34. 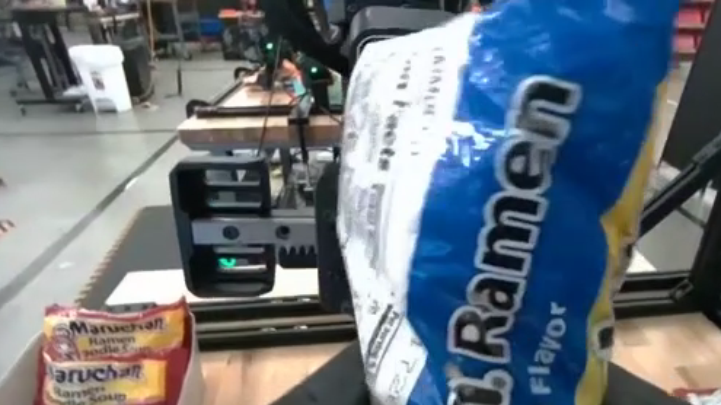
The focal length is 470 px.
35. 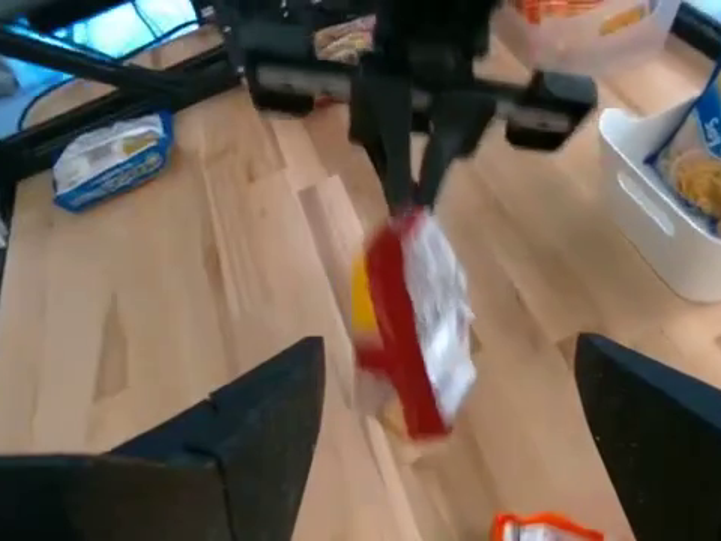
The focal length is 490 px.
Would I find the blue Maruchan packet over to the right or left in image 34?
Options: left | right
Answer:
right
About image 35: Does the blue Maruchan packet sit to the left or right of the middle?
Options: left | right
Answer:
left
